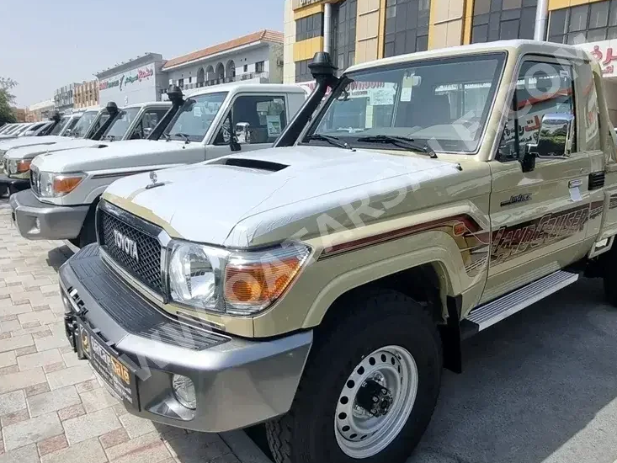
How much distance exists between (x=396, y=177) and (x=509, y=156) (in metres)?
0.85

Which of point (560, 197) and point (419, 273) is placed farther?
point (560, 197)

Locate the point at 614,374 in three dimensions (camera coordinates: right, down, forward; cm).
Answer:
(224, 104, 338)

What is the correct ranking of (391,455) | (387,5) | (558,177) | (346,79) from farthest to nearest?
(387,5) > (346,79) > (558,177) > (391,455)

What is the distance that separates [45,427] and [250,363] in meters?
1.77

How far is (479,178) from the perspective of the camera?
2.51 m

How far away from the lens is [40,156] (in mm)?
6002

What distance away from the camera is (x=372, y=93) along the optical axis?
3.46 metres

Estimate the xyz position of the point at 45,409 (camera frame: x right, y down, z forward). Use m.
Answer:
(-1.57, 1.07, 3.06)

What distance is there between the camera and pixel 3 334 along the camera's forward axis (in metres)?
4.09

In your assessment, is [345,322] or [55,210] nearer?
[345,322]

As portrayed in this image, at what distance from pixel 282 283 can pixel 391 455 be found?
117cm

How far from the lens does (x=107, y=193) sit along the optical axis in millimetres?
2995

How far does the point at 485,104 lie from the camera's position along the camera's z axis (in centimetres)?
270

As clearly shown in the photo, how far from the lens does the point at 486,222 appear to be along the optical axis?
2587mm

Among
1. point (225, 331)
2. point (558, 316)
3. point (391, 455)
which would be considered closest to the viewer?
point (225, 331)

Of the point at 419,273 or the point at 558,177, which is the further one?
the point at 558,177

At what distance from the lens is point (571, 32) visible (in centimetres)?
2202

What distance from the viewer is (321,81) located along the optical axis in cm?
377

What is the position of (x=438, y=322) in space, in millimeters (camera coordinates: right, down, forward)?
(709, 493, 2572)

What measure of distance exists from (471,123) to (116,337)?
2.15 m

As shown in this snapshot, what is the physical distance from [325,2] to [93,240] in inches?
1385

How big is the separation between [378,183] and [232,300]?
2.85 ft
